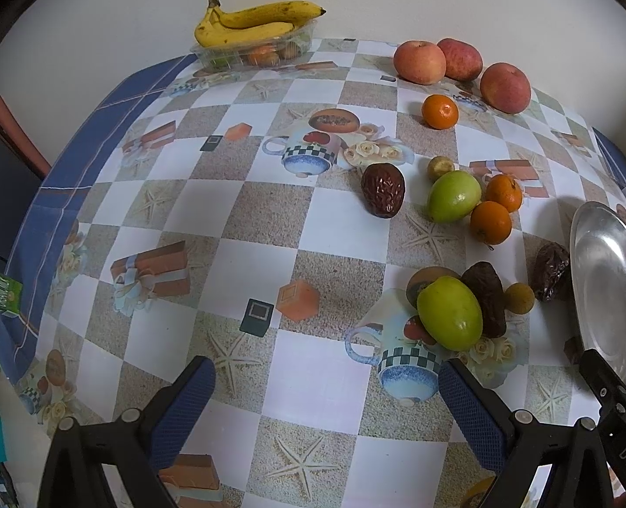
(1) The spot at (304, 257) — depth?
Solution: 203 millimetres.
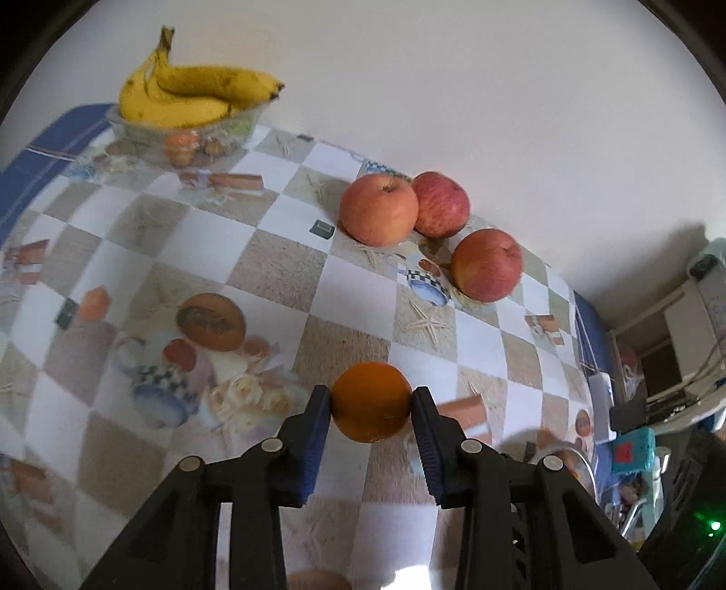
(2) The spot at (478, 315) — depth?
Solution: 284 millimetres.
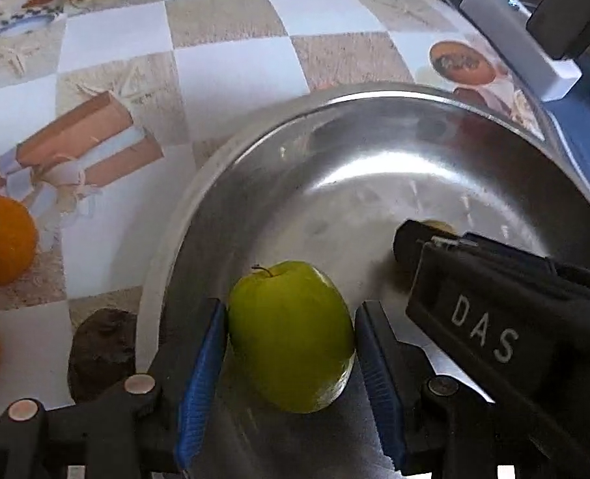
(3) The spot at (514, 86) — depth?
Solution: 234 millimetres.
